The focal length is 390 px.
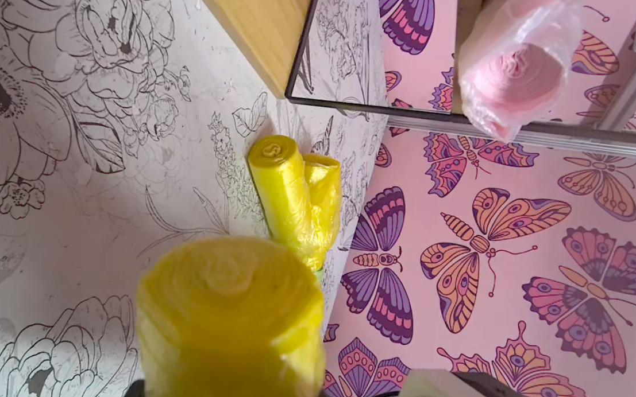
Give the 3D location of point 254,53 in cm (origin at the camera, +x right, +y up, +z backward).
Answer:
(-5.7, 12.0, -33.1)

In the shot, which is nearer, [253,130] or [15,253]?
[15,253]

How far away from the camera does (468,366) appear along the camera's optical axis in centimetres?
83.1

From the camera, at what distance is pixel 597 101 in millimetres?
876

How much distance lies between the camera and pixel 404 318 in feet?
2.895

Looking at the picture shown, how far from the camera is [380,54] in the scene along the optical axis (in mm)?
812

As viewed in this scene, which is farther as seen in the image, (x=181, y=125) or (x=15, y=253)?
(x=181, y=125)

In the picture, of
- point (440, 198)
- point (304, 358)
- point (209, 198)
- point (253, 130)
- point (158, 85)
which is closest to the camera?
point (304, 358)

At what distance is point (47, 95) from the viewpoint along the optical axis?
0.168m

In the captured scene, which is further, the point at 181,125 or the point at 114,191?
the point at 181,125

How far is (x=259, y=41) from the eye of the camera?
1.094 ft

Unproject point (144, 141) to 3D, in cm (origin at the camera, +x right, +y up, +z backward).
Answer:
(-11.6, 3.5, -23.8)

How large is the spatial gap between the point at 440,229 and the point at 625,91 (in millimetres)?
374

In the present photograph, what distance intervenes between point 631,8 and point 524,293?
0.474m

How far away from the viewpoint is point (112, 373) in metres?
0.253

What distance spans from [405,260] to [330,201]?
19.13 inches

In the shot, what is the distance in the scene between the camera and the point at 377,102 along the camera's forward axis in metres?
0.872

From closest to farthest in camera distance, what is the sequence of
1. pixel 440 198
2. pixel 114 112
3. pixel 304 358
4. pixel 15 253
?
pixel 304 358
pixel 15 253
pixel 114 112
pixel 440 198

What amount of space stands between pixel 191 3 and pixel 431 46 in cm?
67.1

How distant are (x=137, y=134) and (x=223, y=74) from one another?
0.105 m

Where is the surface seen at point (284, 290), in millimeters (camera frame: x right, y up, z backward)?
(-8, -18, -81)

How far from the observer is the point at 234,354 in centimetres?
7.0

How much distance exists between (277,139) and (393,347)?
61.9 centimetres
